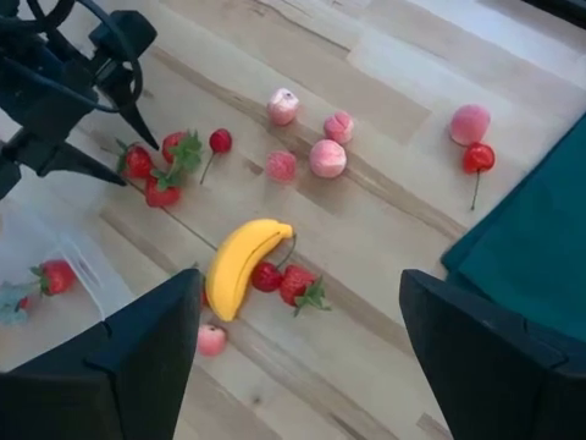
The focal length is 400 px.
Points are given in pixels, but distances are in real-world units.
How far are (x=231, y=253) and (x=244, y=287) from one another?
0.032 metres

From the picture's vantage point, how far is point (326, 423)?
323 millimetres

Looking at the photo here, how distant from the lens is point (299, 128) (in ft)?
1.242

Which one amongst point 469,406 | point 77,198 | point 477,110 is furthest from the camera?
point 77,198

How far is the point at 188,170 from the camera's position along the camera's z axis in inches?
14.91

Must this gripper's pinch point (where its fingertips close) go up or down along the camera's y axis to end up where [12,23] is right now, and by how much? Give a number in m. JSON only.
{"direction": "up", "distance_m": 0.143}

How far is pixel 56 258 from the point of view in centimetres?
37.7

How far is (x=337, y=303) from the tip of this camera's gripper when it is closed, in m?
0.240

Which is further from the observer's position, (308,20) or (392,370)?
(308,20)

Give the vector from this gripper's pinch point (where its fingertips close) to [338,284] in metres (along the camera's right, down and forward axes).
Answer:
(0.033, 0.037, 0.236)

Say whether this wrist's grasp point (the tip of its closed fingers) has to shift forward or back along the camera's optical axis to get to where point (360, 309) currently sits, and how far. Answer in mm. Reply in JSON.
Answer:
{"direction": "forward", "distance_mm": 229}

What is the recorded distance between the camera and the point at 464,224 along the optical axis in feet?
1.132

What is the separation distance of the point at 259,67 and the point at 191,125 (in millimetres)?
89

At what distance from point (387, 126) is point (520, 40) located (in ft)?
0.482

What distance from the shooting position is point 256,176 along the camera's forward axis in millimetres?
373

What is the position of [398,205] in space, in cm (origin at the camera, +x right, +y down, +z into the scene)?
(9.2, -1.2, 35.4)

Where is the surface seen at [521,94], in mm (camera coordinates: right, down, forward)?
(205, -112, 363)

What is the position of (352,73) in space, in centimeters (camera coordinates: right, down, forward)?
(5.6, -14.0, 38.5)

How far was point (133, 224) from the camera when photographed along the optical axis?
376 millimetres

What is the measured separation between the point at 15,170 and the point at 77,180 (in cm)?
9.6

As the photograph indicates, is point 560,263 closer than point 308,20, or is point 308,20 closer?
point 560,263

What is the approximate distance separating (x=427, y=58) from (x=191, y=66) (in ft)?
0.768

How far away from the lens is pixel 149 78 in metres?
0.408

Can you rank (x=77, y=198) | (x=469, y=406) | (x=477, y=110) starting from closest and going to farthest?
(x=469, y=406)
(x=477, y=110)
(x=77, y=198)

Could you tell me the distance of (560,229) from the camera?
327 millimetres

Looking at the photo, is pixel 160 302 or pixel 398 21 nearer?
pixel 160 302

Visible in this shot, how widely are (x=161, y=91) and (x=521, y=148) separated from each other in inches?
13.59
